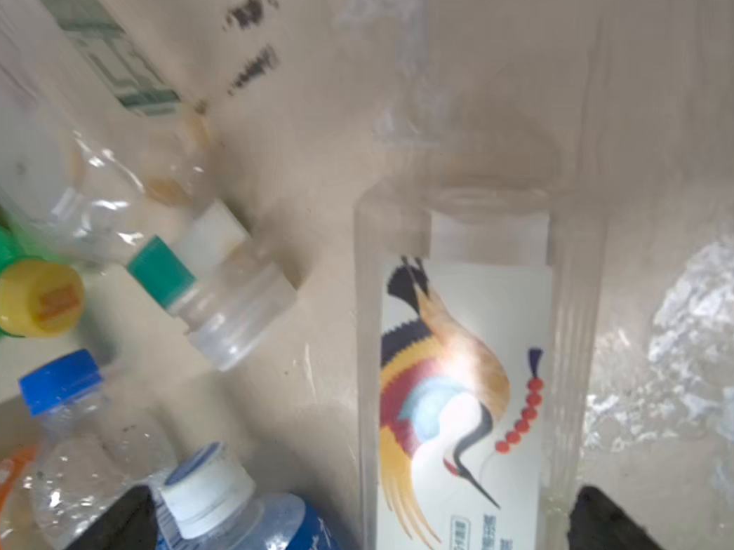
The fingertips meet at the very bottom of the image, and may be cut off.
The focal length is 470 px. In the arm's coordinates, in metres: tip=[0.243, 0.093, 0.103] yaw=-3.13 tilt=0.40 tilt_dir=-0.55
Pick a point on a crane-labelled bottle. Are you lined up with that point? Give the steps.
Crane-labelled bottle: at (465, 421)
Where the gripper would land: (418, 410)
Gap right in the image ≈ 0.013 m
Gap up in the image ≈ 0.000 m
Image right, in the arm's axes = (cos(yaw), sin(yaw)) = (cos(-3.13), sin(-3.13)) = (-1.000, -0.012)
Image up, in the arm's axes = (-sin(yaw), cos(yaw)) = (0.012, -1.000)
Move = gap right × image right + gap up × image up = 0.013 × (-1.000, -0.012) + 0.000 × (0.012, -1.000) = (-0.013, 0.000) m
Target = tip + move = (0.243, 0.093) + (-0.013, 0.000) = (0.230, 0.093) m
Length of the move = √((-0.013)² + 0.000²) = 0.013 m
Lined up (within 0.02 m)? 0.013 < 0.02, so yes
